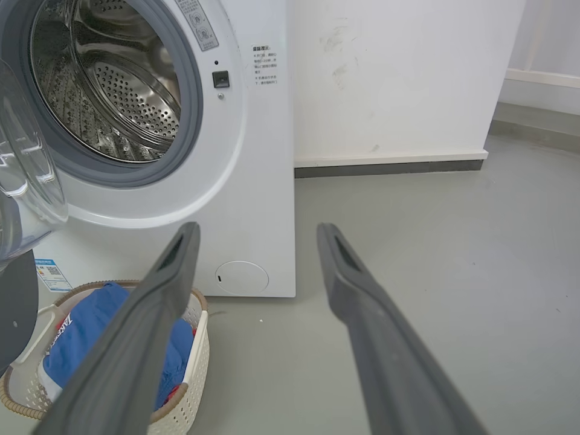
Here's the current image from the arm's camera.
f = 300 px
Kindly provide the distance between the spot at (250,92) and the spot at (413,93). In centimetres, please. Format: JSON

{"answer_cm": 76.8}

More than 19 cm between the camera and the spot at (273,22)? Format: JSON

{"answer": true}

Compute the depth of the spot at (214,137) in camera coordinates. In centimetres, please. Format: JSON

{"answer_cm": 45.9}

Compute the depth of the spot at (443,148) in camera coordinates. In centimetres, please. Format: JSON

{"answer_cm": 110.0}

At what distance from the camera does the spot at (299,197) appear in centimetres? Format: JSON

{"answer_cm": 105.1}

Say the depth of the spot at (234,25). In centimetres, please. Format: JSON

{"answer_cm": 35.5}

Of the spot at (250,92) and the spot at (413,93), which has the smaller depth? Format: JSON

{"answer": "spot at (250,92)"}

